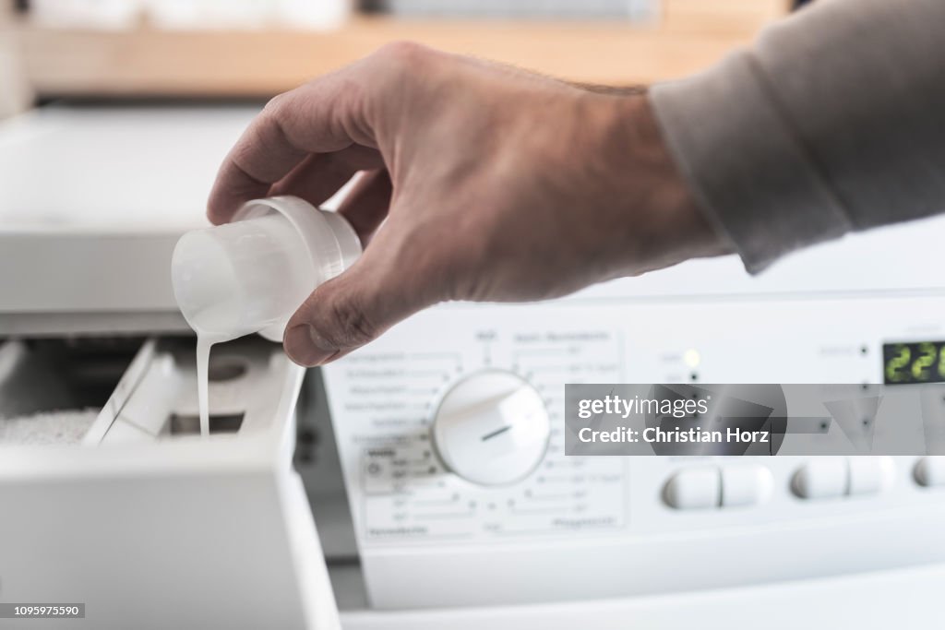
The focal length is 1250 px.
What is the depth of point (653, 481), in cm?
50.3
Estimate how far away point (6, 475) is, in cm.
38.0
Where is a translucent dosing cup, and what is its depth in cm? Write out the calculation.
Position in the image: (258, 267)
Edge pixels: (179, 304), (349, 225)
Apparent span = √((349 - 179)² + (304 - 225)²) = 187 px
True span ≈ 6.5 cm
Depth = focal length × true span / apparent span = 1250 × 6.5 / 187 = 43.4 cm
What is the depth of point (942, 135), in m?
0.381
